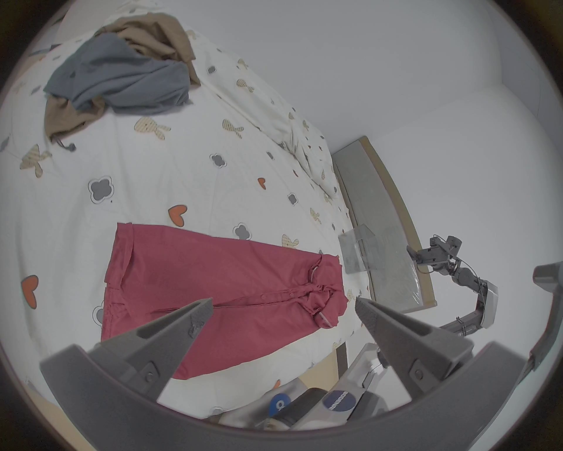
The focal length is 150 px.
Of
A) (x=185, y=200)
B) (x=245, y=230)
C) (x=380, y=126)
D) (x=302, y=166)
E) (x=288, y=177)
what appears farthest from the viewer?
(x=380, y=126)

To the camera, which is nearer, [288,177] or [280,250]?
[280,250]

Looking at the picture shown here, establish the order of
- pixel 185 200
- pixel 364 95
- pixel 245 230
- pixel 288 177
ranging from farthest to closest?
1. pixel 364 95
2. pixel 288 177
3. pixel 245 230
4. pixel 185 200

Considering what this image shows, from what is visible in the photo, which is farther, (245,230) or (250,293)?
(245,230)

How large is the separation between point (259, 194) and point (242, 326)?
325 mm

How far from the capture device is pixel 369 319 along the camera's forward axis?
72 millimetres

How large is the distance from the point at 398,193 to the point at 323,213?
725mm

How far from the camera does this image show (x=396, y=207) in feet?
3.034

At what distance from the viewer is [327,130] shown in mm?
1154

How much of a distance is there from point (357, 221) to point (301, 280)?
0.911 m

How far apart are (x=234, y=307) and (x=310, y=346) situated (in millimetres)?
272

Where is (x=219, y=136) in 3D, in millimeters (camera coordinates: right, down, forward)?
(-177, -256, 379)

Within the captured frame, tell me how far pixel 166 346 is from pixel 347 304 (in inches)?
27.91

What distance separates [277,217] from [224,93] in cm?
53.9

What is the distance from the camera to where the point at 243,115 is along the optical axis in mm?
514

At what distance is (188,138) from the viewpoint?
29.8cm

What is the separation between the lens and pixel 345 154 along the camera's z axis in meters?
1.345

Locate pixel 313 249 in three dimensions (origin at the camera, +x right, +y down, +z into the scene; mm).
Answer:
(112, 82, 530)

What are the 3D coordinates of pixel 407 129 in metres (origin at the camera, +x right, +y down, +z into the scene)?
(1.246, -0.958, 1.064)

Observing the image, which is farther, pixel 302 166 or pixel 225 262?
pixel 302 166

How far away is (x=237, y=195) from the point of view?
358 mm

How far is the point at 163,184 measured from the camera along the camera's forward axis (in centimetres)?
22.7

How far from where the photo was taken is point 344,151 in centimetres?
135.8
